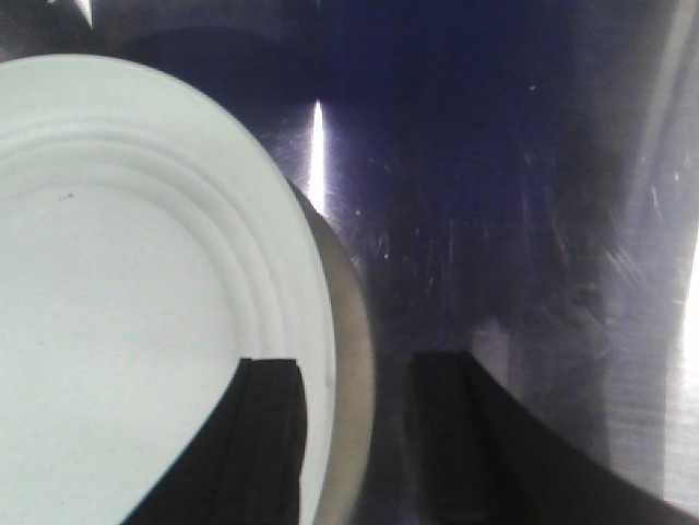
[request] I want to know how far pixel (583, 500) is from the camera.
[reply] approximately 2.6 inches
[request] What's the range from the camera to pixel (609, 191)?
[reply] approximately 6.8 inches
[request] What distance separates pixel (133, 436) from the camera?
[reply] approximately 6.8 inches
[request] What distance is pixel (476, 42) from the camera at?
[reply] approximately 7.7 inches
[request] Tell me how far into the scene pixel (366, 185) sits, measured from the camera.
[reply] approximately 7.4 inches
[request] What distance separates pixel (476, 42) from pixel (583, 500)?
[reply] approximately 6.6 inches
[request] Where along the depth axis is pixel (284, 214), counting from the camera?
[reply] approximately 6.6 inches
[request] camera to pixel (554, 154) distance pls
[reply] approximately 7.1 inches
